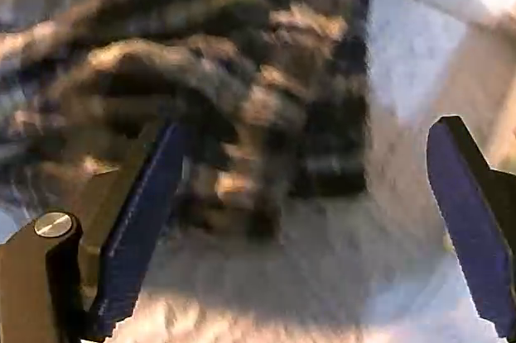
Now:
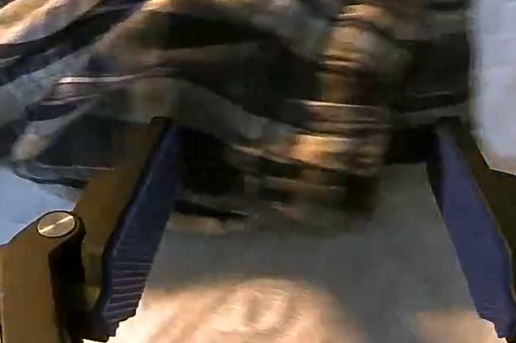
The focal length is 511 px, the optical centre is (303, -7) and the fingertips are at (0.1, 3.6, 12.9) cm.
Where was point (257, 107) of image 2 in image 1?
[179, 149]
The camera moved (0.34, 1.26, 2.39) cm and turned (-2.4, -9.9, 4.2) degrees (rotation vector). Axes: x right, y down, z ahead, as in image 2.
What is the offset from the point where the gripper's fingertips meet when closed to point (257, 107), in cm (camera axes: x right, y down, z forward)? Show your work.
In image 1: (179, 149)
Lens distortion: too large to triangulate
Depth by eye ≈ 11.8 cm
Right of the camera = (x − centre x) × depth ÷ focal length = (257 − 303) × 11.8 ÷ 511 = -1.1 cm
Down from the camera = (y − centre y) × depth ÷ focal length = (107 − (-7)) × 11.8 ÷ 511 = 2.6 cm
Offset = (right, down, depth) − fingertips = (-1.1, 2.6, 11.8) − (0.1, 3.6, 12.9) = (-1.2, -1.0, -1.1) cm
Between the fingers? maybe
